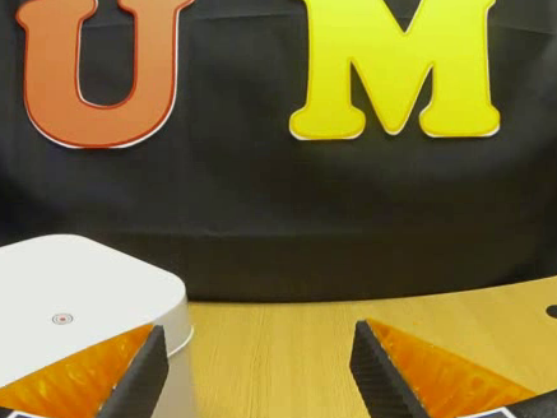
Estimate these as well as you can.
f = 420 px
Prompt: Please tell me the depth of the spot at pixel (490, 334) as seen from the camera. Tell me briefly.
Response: Roughly 21.9 in from the viewpoint.

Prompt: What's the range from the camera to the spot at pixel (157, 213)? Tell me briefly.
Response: Looks like 22.9 in.

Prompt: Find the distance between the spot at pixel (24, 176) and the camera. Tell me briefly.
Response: It's about 21.5 in away.

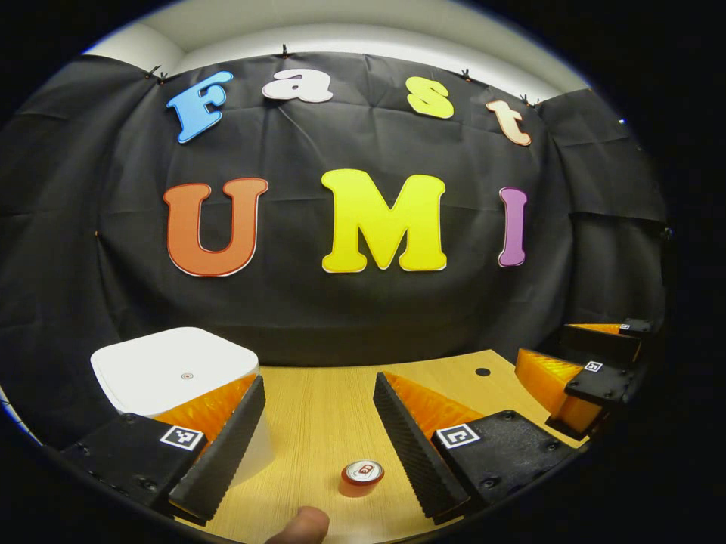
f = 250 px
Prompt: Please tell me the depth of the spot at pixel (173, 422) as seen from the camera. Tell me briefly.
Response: Roughly 2.3 in from the viewpoint.

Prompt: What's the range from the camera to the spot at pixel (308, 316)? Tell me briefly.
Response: Looks like 22.8 in.

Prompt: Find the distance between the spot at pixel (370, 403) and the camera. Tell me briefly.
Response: It's about 19.6 in away.

